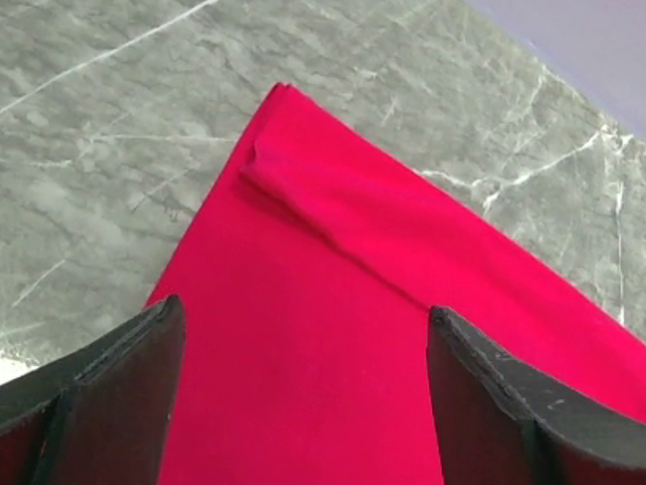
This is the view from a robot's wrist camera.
Of pixel (452, 175) and pixel (189, 236), which lies nearer to the camera? Return JSON.
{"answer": "pixel (189, 236)"}
For this image, determine the depth of pixel (442, 203). Use cm. Return JSON.
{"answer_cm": 39.9}
Verify: pixel (179, 317) has smaller depth from the camera than pixel (513, 175). Return JSON.
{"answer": true}
Tell me how far into the scene pixel (385, 138) sits, measured from the camera. Use cm. Return JSON.
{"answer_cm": 40.5}
Now find how far pixel (279, 202) is from pixel (189, 236). Use cm. Return JSON.
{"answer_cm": 5.5}
